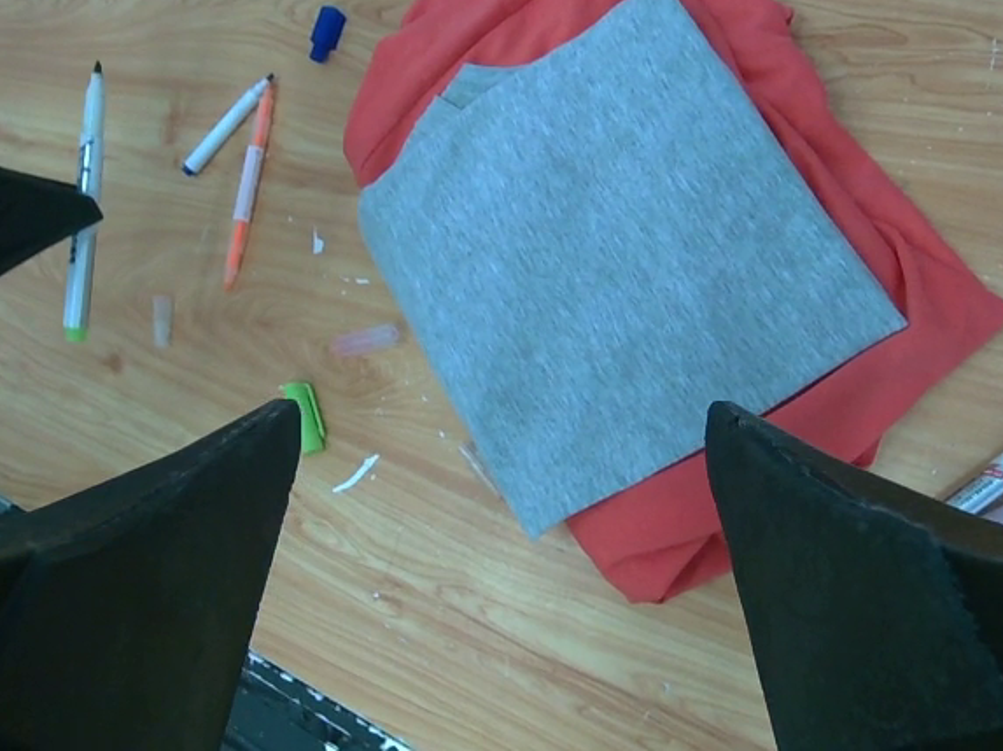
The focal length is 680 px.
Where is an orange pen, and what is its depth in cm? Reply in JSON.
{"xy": [252, 165], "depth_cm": 42.4}
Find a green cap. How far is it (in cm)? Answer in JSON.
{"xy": [314, 435], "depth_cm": 37.1}
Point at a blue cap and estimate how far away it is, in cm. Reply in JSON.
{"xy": [329, 20], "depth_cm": 41.7}
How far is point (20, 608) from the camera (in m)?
0.07
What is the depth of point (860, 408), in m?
0.25
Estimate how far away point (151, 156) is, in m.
0.47
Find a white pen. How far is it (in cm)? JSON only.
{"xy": [249, 102], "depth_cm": 43.8}
